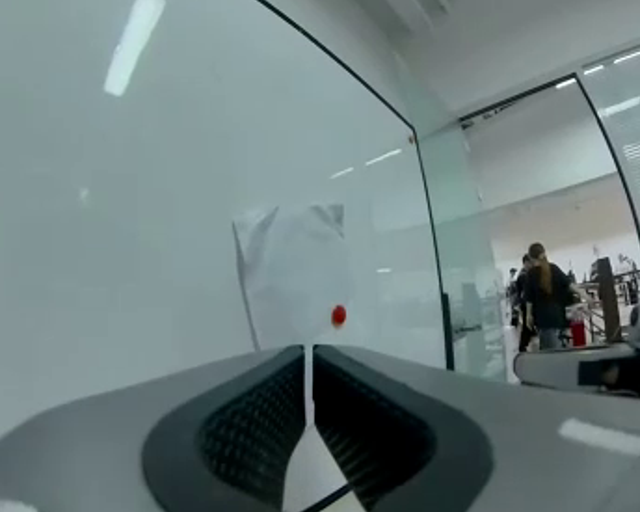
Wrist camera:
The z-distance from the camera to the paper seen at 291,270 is 0.383 metres.
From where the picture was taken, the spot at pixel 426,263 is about 0.759 metres away.
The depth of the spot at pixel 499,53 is 1.545 metres.
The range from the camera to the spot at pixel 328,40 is 1.202 metres.
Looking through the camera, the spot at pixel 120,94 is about 0.229 metres away.
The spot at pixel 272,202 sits 0.375 metres from the camera.
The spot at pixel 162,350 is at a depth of 0.246 metres.
